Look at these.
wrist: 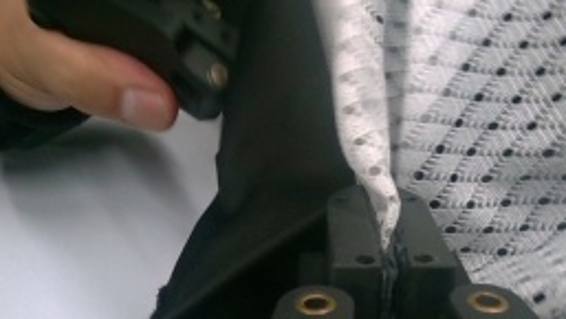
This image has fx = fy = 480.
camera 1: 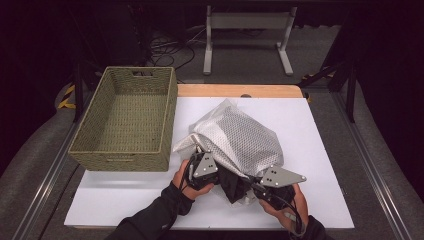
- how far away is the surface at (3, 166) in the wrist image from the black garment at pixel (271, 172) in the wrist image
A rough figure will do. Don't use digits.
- one hundred eighty-two millimetres
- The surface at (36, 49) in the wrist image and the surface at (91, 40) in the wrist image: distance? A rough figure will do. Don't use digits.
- eighteen millimetres
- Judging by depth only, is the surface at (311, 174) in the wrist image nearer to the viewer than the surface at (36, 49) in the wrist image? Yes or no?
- yes
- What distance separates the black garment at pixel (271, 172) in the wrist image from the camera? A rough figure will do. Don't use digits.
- one hundred thirty-seven millimetres
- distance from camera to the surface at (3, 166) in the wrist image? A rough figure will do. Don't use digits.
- two hundred fifty-seven millimetres
